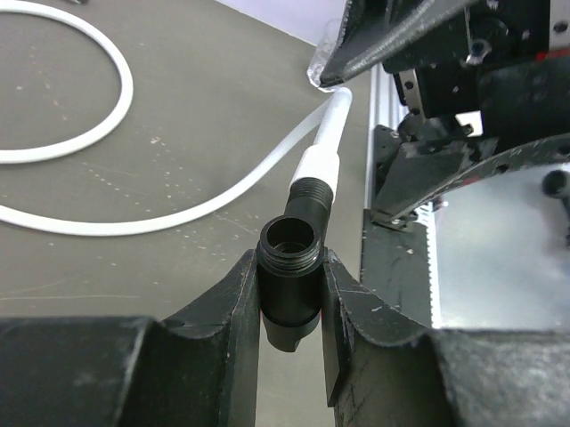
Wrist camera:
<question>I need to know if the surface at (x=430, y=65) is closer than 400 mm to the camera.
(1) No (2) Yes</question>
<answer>(2) Yes</answer>
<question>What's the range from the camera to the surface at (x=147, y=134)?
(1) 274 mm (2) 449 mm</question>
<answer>(2) 449 mm</answer>
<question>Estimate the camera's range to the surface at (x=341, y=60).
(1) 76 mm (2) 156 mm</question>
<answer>(2) 156 mm</answer>
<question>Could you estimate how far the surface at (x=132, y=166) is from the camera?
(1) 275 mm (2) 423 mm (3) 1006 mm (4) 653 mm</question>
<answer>(2) 423 mm</answer>
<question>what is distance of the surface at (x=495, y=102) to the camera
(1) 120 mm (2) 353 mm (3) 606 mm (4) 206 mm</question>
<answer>(4) 206 mm</answer>
